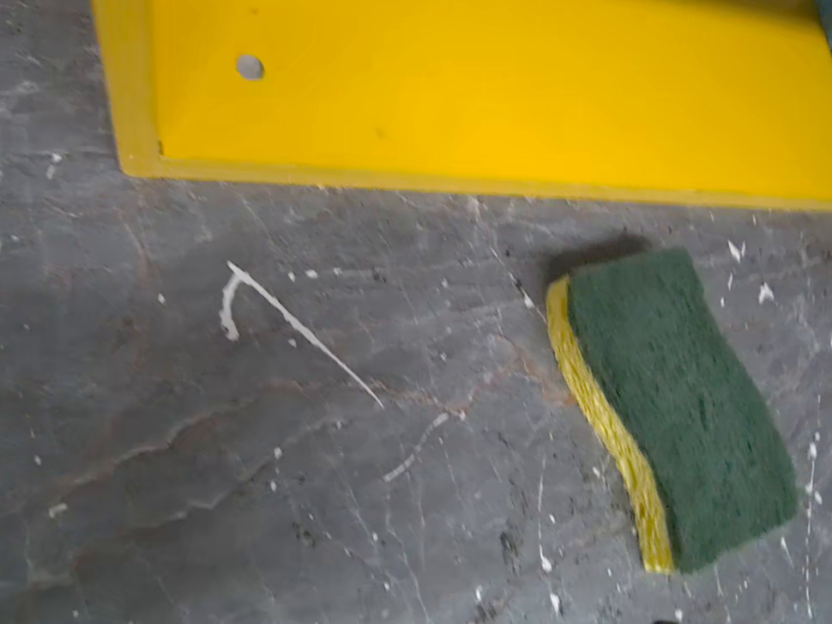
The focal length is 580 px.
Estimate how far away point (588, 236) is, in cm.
25.7
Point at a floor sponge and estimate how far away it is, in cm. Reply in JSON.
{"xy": [676, 410], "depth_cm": 21.7}
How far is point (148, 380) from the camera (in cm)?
18.1
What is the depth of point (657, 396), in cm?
21.7
